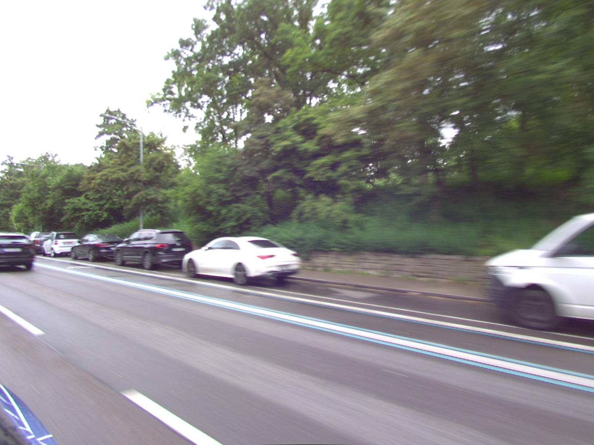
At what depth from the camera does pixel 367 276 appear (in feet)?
40.6

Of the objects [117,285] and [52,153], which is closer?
[117,285]

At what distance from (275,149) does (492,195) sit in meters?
9.34

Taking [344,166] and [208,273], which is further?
[344,166]

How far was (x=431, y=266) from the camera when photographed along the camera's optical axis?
11324 mm

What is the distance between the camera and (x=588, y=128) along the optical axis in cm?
999

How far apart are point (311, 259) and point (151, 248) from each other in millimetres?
6488

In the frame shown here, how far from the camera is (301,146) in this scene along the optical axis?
1705 cm

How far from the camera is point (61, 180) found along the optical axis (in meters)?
31.6

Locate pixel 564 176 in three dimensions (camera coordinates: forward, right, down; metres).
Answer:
(13.40, 9.92, -1.66)

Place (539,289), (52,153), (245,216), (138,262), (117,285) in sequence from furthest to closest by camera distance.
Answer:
(52,153)
(245,216)
(138,262)
(117,285)
(539,289)

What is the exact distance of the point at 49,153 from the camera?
187 ft

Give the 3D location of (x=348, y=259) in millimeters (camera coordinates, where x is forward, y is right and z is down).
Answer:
(13525, 1903, 1309)

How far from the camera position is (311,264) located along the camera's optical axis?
14499 millimetres

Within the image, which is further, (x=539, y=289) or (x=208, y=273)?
(x=208, y=273)

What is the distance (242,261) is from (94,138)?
31.1 m

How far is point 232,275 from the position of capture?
1127 cm

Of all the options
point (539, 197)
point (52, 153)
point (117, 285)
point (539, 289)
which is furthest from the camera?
point (52, 153)

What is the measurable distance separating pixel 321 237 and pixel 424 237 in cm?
400

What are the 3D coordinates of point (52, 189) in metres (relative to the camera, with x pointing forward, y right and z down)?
(32.94, -21.29, -2.80)

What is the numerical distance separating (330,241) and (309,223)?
3.55 m

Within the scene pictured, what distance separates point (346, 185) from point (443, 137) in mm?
8391

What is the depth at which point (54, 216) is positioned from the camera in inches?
1555
